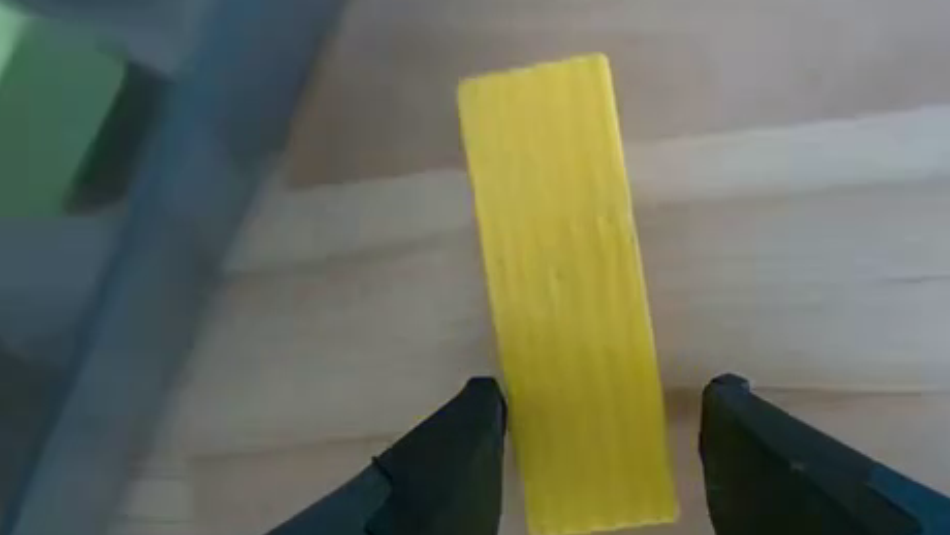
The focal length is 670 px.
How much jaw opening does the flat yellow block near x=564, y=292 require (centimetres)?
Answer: 2.4 centimetres.
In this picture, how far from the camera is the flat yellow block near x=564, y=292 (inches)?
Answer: 4.0 inches.
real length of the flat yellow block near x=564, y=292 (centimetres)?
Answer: 7.2 centimetres.
